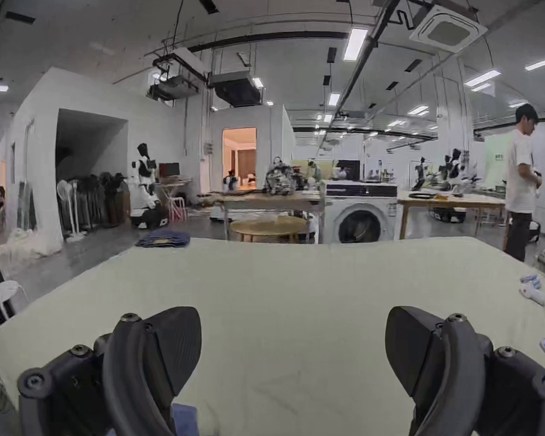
What depth does the camera see the spot at pixel column 289, row 379 at? Tell me briefly. Answer: Roughly 0.32 metres from the viewpoint.
Give me the range from the camera to the spot at pixel column 176, row 117. Tell me briefly. Answer: Roughly 5.72 metres from the viewpoint.
which one is more distant the spot at pixel column 450, row 91 or the spot at pixel column 152, row 168
Tell me briefly. Answer: The spot at pixel column 450, row 91 is farther.
